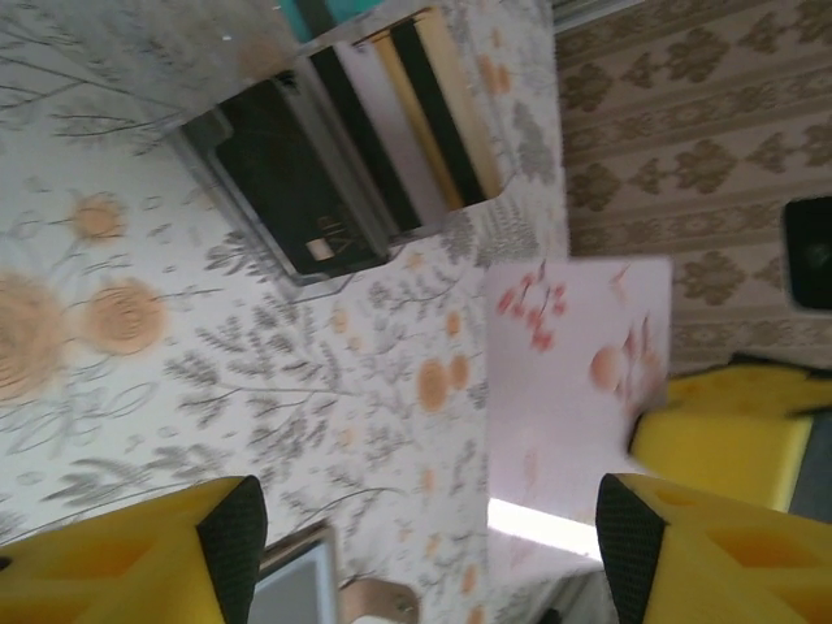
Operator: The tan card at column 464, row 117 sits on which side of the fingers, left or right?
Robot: right
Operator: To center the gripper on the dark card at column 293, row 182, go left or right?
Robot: left
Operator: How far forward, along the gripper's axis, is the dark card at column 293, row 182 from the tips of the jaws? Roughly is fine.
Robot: 15 cm
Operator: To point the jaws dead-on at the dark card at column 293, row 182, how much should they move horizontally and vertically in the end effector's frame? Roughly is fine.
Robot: left by 6 cm, up by 3 cm
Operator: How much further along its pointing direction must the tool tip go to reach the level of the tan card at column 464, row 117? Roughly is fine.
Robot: 18 cm
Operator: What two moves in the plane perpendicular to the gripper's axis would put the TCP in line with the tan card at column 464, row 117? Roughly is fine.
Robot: right by 2 cm, up by 5 cm
